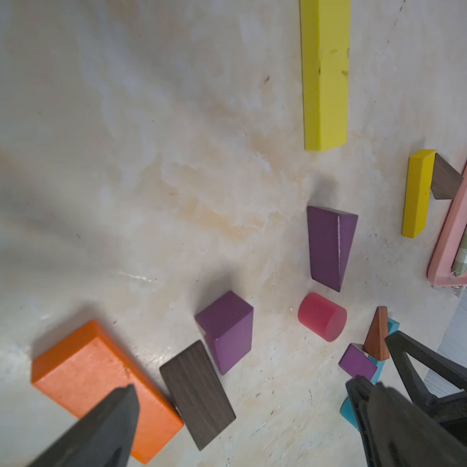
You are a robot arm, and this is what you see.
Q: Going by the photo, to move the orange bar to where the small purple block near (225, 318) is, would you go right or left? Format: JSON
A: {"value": "right"}
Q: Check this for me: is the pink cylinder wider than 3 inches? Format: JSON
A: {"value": false}
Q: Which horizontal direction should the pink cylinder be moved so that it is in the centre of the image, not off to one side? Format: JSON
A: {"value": "left"}
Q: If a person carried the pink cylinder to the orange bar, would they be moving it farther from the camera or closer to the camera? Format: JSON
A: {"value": "closer"}
